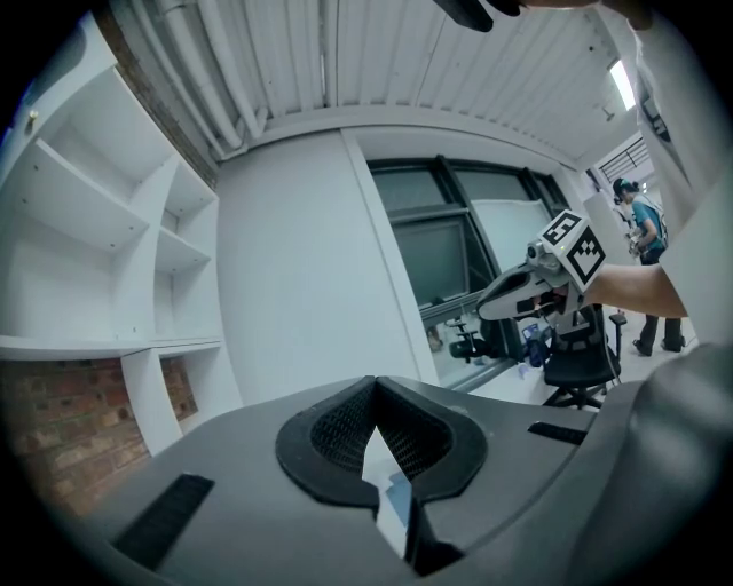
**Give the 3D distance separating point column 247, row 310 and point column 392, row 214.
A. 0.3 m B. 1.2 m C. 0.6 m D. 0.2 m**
B

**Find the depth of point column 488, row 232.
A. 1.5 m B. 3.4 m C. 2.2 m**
A

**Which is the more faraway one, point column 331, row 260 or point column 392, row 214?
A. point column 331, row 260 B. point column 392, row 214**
B

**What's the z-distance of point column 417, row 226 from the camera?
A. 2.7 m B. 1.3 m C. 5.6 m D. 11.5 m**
B

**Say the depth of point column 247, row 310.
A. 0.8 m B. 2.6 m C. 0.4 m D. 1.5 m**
A

